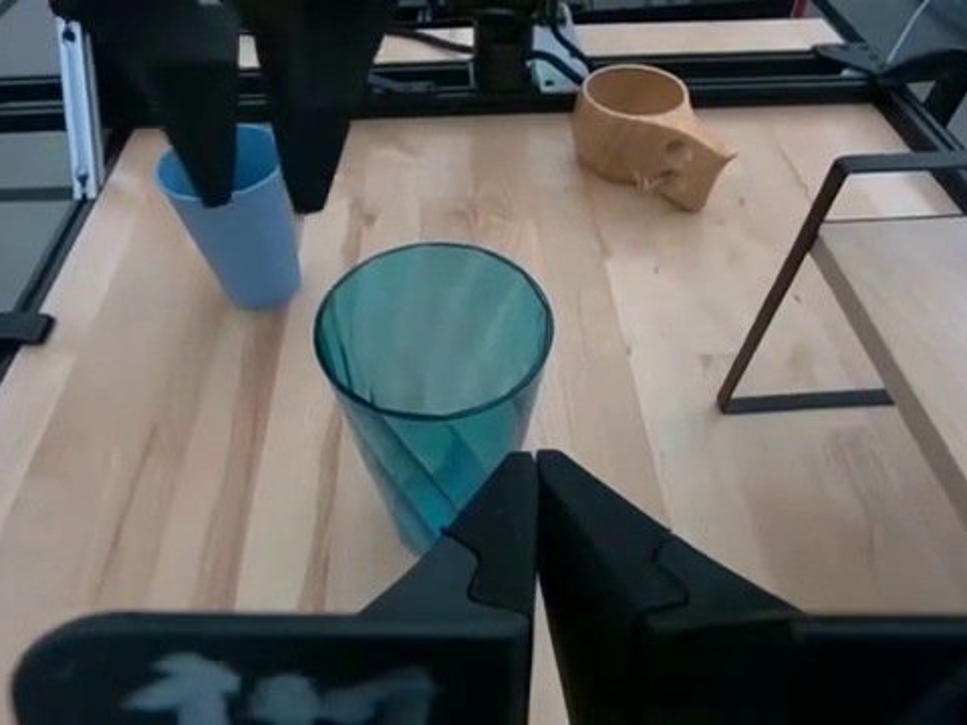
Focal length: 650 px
Operator: will need to grip the wooden mug at (641,141), how wide is it
Robot: ~13 centimetres
Operator: the wooden mug at (641,141) or the teal tumbler at (432,325) nearer to camera
Robot: The teal tumbler
